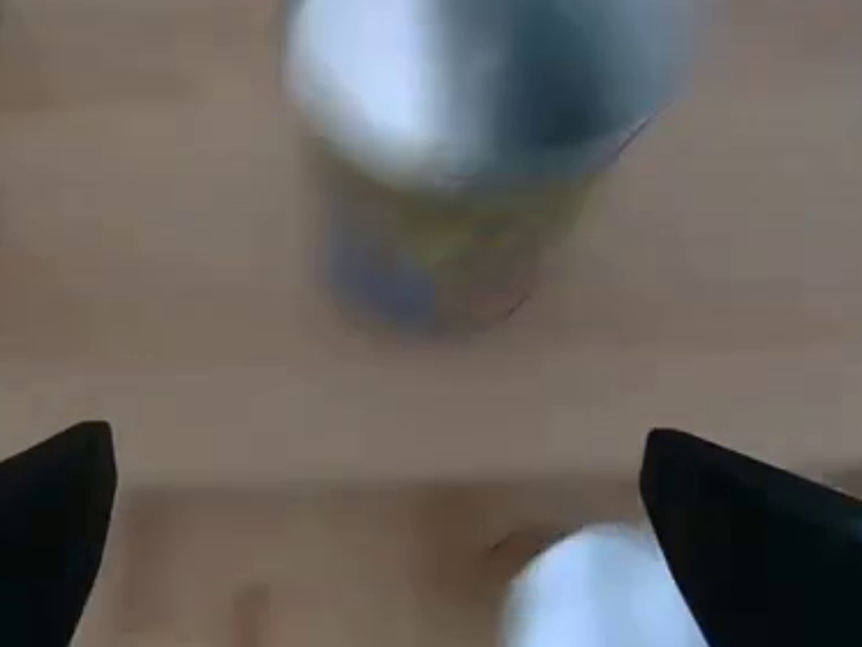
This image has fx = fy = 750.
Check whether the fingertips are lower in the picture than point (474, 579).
no
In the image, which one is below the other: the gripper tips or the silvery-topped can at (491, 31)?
the gripper tips
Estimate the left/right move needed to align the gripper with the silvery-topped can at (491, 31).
right 1.7 centimetres
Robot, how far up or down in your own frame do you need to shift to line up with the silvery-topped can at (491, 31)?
up 6.1 centimetres
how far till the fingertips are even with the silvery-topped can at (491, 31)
3.7 centimetres
